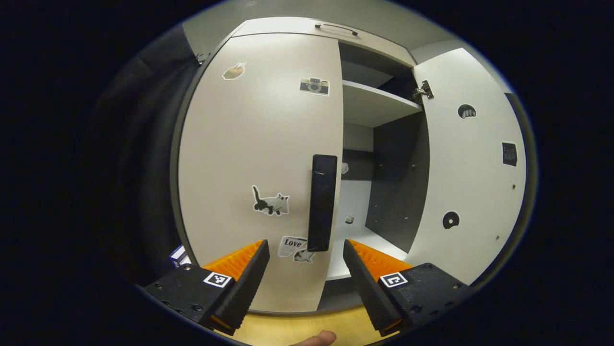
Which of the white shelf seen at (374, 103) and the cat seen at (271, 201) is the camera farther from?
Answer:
The white shelf.
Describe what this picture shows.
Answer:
A gripper with black and orange fingers faces a light-coloured cabinet with stickers on its doors, the left door shut and the right one open to show shelves inside.
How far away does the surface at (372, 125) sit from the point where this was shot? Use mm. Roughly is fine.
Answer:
494 mm.
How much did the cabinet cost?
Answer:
Can't tell from the photo.
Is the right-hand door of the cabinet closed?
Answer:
No, the right-hand door is swung open.
